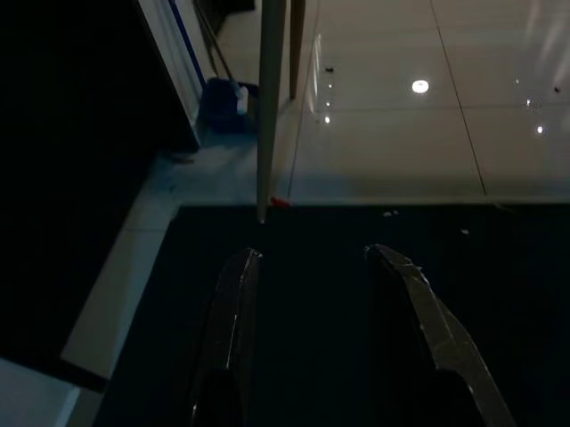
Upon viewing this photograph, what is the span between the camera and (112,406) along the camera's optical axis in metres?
0.80

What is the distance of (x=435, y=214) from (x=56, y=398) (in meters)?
0.95

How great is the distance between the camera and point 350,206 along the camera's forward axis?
3.398ft

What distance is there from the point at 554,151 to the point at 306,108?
787mm

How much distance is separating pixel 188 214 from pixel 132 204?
197mm

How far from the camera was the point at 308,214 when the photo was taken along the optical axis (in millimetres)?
1039

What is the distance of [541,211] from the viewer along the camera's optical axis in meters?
0.95

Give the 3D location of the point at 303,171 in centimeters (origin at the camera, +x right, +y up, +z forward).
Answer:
(4.7, 13.1, 115.3)

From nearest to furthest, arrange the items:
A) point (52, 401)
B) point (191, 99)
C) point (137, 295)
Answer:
point (52, 401) < point (137, 295) < point (191, 99)

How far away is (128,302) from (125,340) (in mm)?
102

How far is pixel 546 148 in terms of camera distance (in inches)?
42.55

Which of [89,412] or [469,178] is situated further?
[469,178]

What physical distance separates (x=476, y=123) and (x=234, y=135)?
0.81 m

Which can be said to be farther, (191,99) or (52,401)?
(191,99)

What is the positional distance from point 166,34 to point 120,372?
91.5 centimetres

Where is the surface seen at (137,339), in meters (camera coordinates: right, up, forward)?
(-0.365, -0.307, 0.884)

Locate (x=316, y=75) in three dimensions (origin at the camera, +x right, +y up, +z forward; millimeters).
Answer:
(112, 547, 1449)

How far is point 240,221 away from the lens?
41.63 inches

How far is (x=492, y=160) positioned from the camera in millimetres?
1077

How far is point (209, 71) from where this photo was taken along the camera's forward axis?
1357 mm

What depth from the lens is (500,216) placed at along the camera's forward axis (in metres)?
0.95

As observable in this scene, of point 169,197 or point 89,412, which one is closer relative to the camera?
point 89,412

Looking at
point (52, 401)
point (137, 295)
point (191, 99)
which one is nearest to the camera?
point (52, 401)
